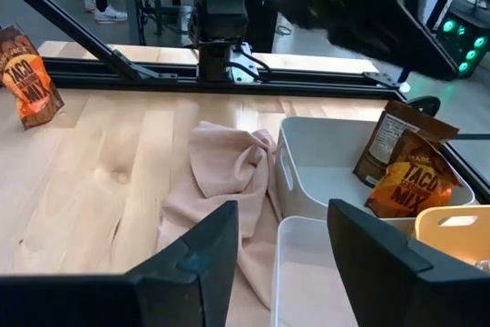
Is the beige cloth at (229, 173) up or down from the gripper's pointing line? Move down.
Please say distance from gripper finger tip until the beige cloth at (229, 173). About 0.260 m.
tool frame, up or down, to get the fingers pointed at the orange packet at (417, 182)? Move down.
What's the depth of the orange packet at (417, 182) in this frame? I'd say 0.317 m.
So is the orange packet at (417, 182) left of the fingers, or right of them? Right, as far as I can tell.
